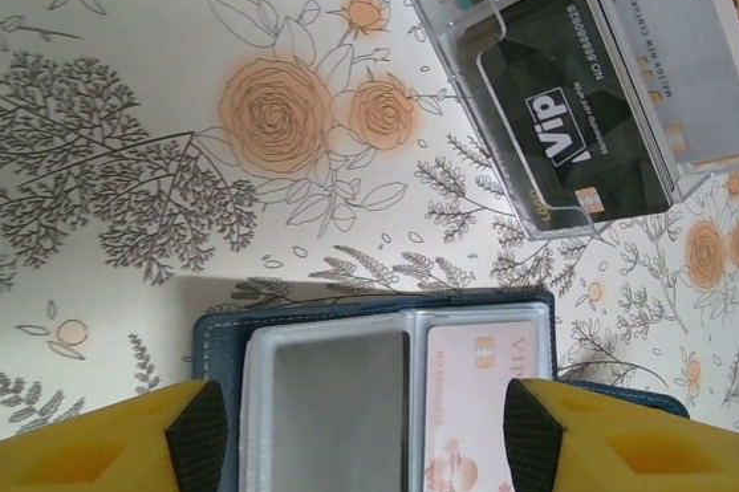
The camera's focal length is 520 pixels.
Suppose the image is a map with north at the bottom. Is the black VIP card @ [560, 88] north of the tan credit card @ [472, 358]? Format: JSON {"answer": "no"}
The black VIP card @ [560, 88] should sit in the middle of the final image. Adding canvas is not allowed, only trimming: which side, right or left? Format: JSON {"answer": "left"}
